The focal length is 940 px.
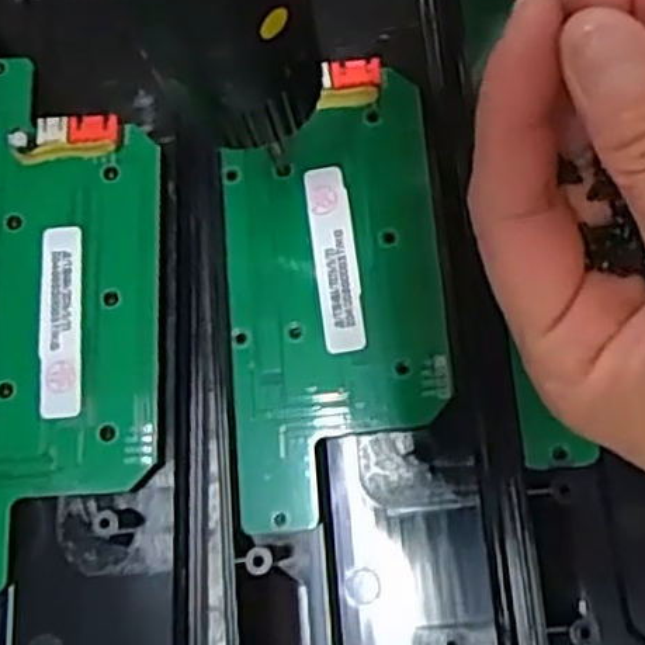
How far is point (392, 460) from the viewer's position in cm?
23.9

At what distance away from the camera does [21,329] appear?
24.5 cm

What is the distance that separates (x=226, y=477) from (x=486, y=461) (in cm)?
6.5

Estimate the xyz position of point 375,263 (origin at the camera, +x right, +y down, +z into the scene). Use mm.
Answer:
(14, -15, 241)

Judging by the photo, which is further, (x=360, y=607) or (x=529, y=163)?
(x=360, y=607)

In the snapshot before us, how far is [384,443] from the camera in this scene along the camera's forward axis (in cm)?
24.1

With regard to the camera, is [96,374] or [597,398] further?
[96,374]

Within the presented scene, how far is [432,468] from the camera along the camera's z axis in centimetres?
23.8

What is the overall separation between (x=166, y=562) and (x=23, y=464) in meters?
0.043

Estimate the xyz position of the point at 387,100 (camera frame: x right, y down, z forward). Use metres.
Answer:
(0.017, -0.060, 0.248)

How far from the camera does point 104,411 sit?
0.785ft

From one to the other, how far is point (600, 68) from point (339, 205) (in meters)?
0.104

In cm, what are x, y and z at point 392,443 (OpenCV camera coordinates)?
(1.8, 3.0, 24.0)

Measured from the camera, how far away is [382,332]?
0.237m

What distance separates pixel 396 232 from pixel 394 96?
3.8cm

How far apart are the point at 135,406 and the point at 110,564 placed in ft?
0.127

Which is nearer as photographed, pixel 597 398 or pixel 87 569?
pixel 597 398

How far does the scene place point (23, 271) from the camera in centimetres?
24.7

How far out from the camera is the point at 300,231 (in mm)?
245

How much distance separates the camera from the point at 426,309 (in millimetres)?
238

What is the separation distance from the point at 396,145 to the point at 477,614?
0.393ft
